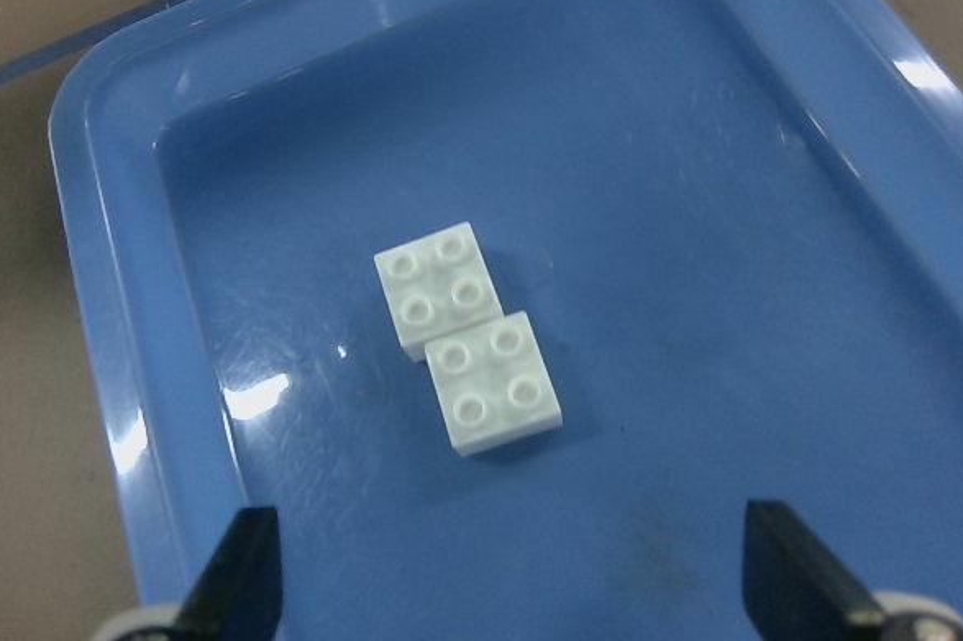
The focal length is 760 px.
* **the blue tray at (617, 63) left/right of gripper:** Right.
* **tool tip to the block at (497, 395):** 5.5 centimetres.
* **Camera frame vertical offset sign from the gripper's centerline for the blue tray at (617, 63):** Up.
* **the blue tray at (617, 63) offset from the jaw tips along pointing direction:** 12.5 centimetres.
